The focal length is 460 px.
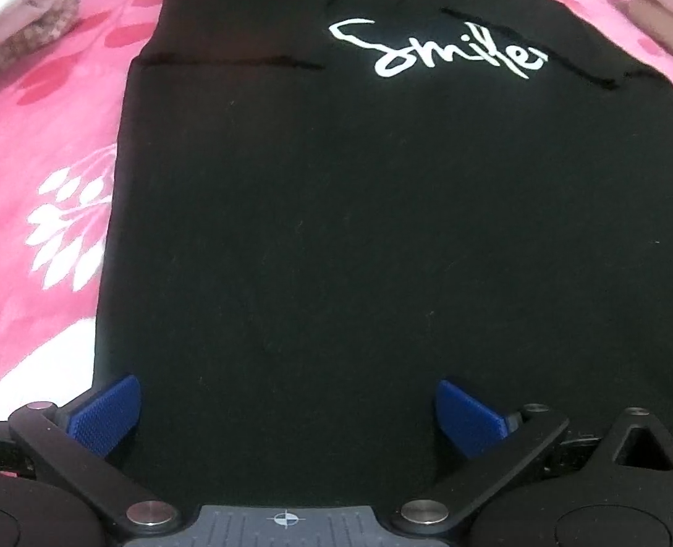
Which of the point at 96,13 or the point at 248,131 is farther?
the point at 96,13

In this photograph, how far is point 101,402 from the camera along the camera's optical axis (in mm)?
104

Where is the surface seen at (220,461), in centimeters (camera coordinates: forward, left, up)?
(12.7, 3.3, -5.6)

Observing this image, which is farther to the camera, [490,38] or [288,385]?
[490,38]

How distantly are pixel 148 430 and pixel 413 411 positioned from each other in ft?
0.275

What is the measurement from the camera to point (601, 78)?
0.293 meters

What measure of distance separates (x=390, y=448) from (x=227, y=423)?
0.166 ft

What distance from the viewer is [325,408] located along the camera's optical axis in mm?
140

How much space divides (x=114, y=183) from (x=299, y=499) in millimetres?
153

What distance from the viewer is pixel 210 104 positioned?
228 mm

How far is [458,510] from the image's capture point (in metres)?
0.064

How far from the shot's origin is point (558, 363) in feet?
0.514

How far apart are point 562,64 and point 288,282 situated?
287mm

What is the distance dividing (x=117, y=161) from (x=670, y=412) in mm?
270

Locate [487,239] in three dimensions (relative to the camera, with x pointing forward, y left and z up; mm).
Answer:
(188, -64, 14)

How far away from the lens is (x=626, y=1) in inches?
19.37

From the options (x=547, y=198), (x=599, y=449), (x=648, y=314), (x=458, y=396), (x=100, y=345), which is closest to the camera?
(x=599, y=449)

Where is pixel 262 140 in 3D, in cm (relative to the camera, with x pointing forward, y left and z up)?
(21.3, 3.4, 6.4)

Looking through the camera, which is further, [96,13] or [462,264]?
[96,13]

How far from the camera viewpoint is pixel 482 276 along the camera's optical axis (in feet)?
0.578

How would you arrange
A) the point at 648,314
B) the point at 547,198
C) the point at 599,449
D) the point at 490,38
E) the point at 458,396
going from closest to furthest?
the point at 599,449
the point at 458,396
the point at 648,314
the point at 547,198
the point at 490,38

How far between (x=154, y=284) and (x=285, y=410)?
0.220 ft

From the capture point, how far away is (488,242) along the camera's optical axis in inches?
7.37
